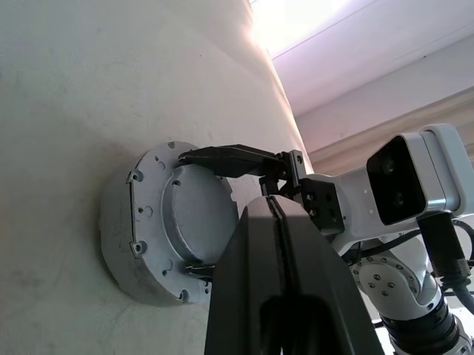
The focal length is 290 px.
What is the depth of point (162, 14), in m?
0.311
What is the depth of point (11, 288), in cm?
11.0
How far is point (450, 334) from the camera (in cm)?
25.8
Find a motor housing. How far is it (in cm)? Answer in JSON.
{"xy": [152, 222], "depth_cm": 14.1}
